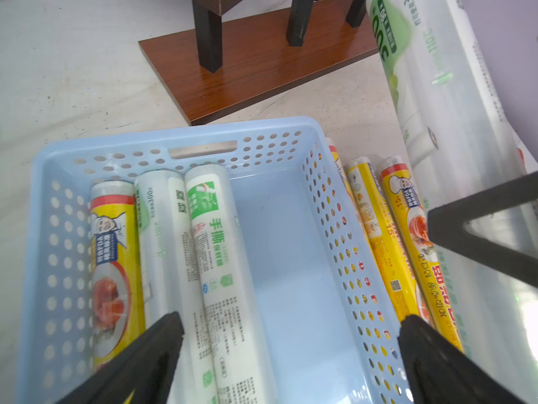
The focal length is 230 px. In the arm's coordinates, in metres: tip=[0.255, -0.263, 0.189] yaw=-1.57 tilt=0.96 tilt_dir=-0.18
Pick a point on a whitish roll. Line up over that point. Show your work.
Whitish roll: pixel (239, 348)
Where the gripper would land: (261, 325)
Gap right in the image ≈ -0.018 m
Gap up in the image ≈ -0.016 m
Image right, in the arm's axes = (cos(yaw), sin(yaw)) = (cos(-1.57), sin(-1.57)) = (0.001, -1.000)
Image up, in the arm's axes = (-sin(yaw), cos(yaw)) = (1.000, 0.001)
Move = gap right × image right + gap up × image up = -0.018 × (0.001, -1.000) + (-0.016) × (1.000, 0.001) = (-0.016, 0.018) m
Goal = tip + move = (0.255, -0.263) + (-0.016, 0.018) = (0.239, -0.245) m
Distance to move = √((-0.016)² + 0.018²) = 0.024 m
Lined up to begin with (within 0.02 m)? 0.024 ≥ 0.02, so no
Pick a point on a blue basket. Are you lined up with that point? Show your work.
Blue basket: pixel (331, 341)
Where the gripper would land: (261, 325)
Gap right in the image ≈ 0.084 m
Gap up in the image ≈ -0.016 m
Image right, in the arm's axes = (cos(yaw), sin(yaw)) = (cos(-1.57), sin(-1.57)) = (0.001, -1.000)
Image up, in the arm's axes = (-sin(yaw), cos(yaw)) = (1.000, 0.001)
Move = gap right × image right + gap up × image up = 0.084 × (0.001, -1.000) + (-0.016) × (1.000, 0.001) = (-0.016, -0.084) m
Goal = tip + move = (0.255, -0.263) + (-0.016, -0.084) = (0.239, -0.347) m
Distance to move = √((-0.016)² + (-0.084)²) = 0.086 m
Lined up (within 0.02 m)? 0.086 ≥ 0.02, so no
